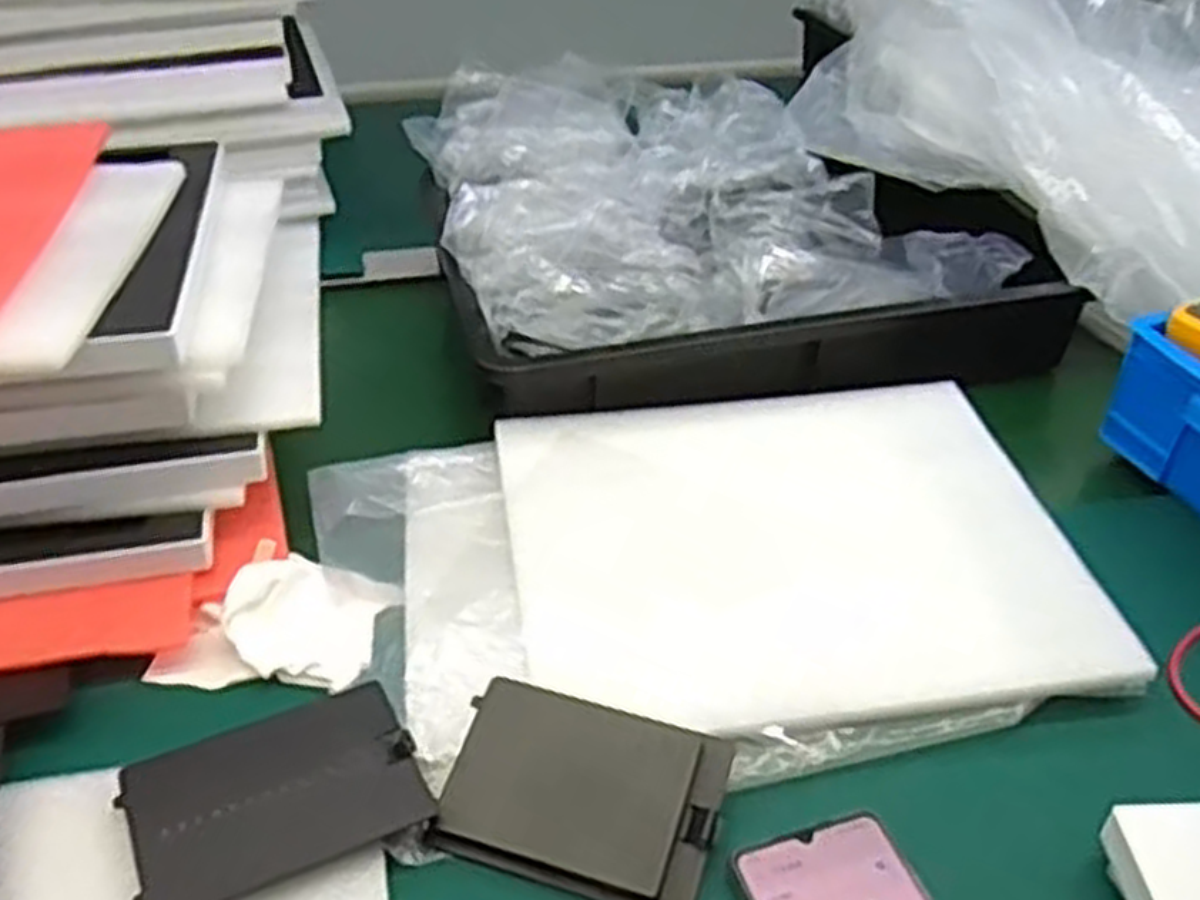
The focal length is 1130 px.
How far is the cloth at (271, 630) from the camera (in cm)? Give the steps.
Opposite edges: (142, 681), (400, 589)
True size ≈ 14.0 cm
Size in pixels = √((400 - 142)² + (681 - 589)²) = 274 px
Distance from the camera = focal length · true size / size in pixels = 1130 · 14.0 / 274 = 57.7 cm
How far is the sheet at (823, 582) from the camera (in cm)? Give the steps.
Opposite edges: (528, 677), (1130, 627)
True size ≈ 33.1 cm
Size in pixels = √((1130 - 528)² + (677 - 627)²) = 604 px
Distance from the camera = focal length · true size / size in pixels = 1130 · 33.1 / 604 = 61.9 cm
